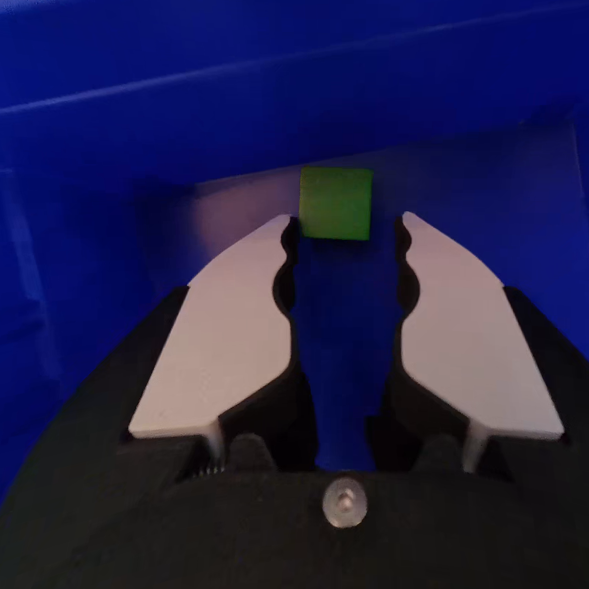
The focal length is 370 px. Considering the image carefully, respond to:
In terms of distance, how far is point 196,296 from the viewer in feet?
0.306

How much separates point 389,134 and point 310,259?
59mm

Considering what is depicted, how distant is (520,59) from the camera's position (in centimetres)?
8.1

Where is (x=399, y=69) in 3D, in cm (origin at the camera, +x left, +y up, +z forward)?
(-2.6, 5.6, 8.2)

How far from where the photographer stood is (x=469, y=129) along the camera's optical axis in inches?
5.15

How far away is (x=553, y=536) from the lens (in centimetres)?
4.6

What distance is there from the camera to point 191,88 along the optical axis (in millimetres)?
82

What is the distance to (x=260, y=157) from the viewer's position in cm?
13.4

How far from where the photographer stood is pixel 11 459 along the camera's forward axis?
0.109 m

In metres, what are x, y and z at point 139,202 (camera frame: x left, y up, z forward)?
(0.063, 0.040, 0.160)

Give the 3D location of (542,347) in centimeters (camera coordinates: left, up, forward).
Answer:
(-5.1, -1.0, 7.1)

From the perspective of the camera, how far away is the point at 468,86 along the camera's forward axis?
0.309 feet

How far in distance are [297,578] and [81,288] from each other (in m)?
0.116

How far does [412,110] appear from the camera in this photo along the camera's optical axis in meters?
0.107
